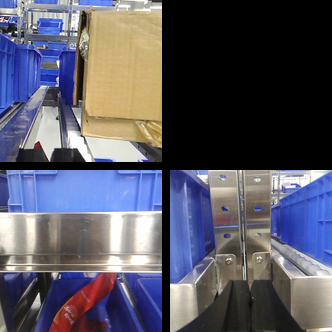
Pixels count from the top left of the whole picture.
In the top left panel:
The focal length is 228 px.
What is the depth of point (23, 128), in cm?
33.4
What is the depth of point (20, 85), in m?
0.666
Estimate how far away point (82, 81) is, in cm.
37.4
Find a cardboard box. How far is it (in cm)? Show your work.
Location: (135, 69)
Endpoints: (134, 11), (134, 141)
Size in pixels = 141 - 11 = 130 px
Actual size ≈ 19.1 cm
Distance from the camera = focal length × actual size / size in pixels = 228 × 19.1 / 130 = 33.5 cm
